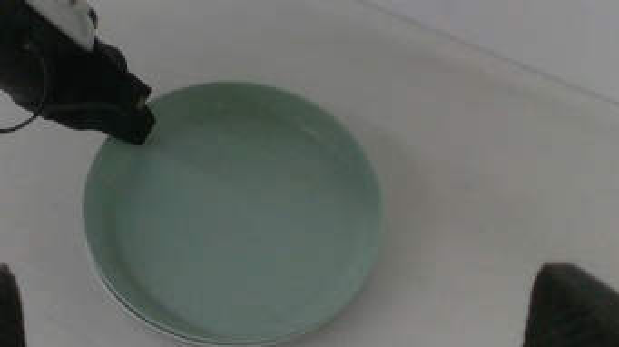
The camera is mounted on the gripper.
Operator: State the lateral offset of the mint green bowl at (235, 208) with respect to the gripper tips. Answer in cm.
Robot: left: 0.7
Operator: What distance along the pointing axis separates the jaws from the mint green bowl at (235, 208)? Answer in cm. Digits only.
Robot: 39.2
